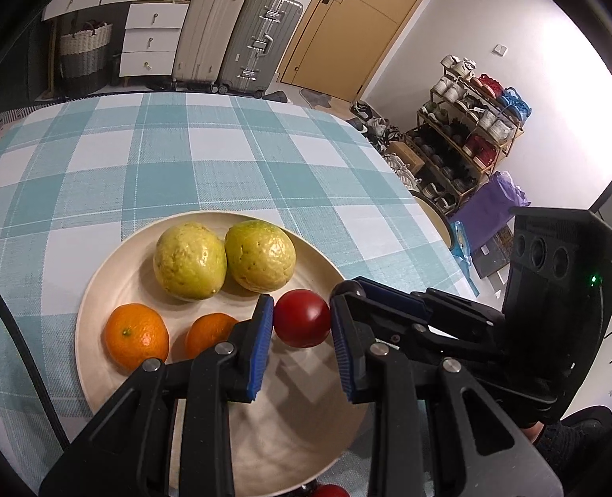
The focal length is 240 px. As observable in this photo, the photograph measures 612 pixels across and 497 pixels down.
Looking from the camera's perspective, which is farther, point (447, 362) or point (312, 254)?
point (312, 254)

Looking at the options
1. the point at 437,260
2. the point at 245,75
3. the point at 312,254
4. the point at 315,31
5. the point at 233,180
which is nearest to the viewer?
the point at 312,254

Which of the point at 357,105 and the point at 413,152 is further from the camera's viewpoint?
the point at 357,105

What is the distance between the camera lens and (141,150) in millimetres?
207

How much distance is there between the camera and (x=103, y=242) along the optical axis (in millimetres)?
143

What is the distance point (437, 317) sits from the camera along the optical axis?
0.145 meters

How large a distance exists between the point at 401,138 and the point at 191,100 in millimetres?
1800

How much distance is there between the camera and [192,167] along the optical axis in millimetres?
225

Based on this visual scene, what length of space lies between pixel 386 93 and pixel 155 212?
2554 millimetres

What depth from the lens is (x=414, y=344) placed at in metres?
0.105

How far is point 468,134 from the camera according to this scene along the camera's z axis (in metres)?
1.250

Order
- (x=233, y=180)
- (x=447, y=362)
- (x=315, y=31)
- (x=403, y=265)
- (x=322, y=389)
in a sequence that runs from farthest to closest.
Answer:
(x=315, y=31) > (x=403, y=265) > (x=233, y=180) > (x=322, y=389) > (x=447, y=362)

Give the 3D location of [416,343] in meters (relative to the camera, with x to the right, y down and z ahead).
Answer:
(0.054, 0.046, 0.104)

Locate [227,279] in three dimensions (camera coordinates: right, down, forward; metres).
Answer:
(-0.057, 0.023, 0.172)

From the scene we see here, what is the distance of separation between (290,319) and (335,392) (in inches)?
3.35

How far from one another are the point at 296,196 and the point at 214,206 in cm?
9.3

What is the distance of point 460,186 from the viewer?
134.8 cm

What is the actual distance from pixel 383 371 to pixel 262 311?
0.059m

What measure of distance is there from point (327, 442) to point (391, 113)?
251.1 centimetres

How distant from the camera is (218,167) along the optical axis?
0.241 metres

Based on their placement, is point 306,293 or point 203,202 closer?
point 306,293

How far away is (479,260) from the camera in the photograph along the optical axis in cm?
136.1

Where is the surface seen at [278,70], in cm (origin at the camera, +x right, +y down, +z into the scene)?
(-23.2, -154.1, 170.4)
